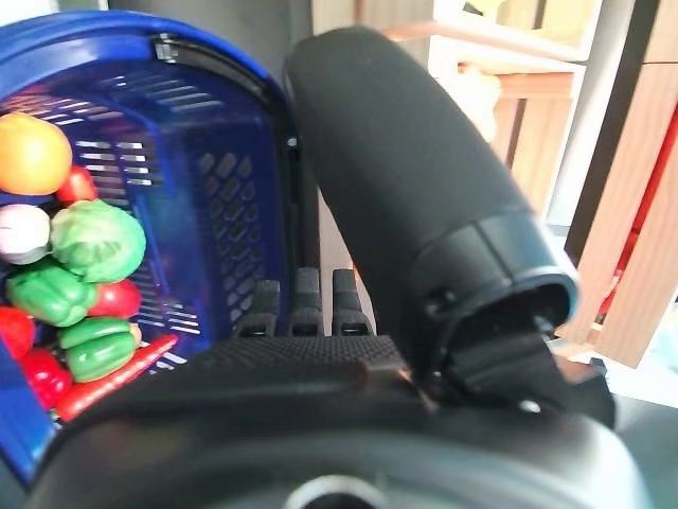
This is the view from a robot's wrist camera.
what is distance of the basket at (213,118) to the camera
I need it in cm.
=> 32.5
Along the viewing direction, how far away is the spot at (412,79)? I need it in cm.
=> 7.0
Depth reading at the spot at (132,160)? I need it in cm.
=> 37.7
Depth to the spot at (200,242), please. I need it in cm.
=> 42.6
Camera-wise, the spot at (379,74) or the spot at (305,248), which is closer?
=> spot at (379,74)
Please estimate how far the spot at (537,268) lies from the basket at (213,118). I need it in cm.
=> 34.2
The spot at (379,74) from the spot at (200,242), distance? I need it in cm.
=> 40.3
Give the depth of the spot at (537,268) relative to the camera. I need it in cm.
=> 5.1
